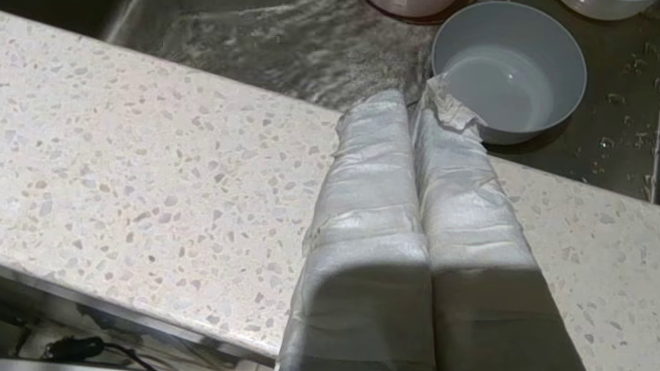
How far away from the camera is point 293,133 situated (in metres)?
0.240

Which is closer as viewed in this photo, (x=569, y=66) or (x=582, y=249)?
(x=582, y=249)

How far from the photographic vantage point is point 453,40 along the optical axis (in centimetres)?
48.9

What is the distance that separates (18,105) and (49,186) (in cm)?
3.8

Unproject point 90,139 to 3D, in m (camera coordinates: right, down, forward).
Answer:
(-0.093, -0.018, 0.239)

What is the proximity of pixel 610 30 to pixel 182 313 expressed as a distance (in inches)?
18.26

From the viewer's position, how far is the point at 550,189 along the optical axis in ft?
0.774

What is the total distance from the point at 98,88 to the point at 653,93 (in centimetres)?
44.5

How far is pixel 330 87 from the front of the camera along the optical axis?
506 millimetres

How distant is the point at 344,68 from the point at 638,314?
13.50 inches

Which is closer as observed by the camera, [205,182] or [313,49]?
[205,182]

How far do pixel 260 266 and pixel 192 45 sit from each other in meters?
0.344

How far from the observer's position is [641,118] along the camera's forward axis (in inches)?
19.38

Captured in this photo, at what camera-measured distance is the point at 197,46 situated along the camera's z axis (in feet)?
1.702

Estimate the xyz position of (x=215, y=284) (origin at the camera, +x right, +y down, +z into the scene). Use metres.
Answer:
(-0.041, 0.035, 0.220)

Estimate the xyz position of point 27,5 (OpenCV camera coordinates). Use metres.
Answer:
(-0.210, -0.125, 0.421)

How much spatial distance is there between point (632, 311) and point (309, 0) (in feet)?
1.317

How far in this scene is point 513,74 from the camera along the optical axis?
0.501m

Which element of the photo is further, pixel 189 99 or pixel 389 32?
pixel 389 32

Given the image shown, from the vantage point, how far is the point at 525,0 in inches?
21.09

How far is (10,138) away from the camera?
239 millimetres
